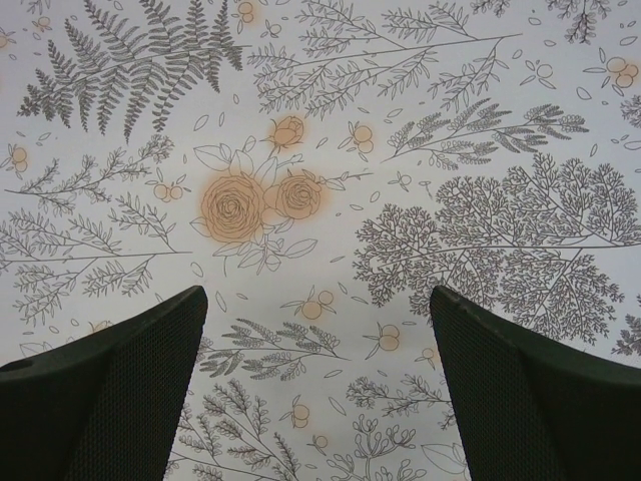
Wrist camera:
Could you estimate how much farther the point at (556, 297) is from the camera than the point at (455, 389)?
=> 9.0cm
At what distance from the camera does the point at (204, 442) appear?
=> 23.5cm
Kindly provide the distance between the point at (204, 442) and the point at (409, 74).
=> 24.9cm
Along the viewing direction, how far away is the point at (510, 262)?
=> 21.6cm
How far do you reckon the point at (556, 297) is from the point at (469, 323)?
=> 13.4cm
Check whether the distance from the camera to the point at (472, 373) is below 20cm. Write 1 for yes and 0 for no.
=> 1
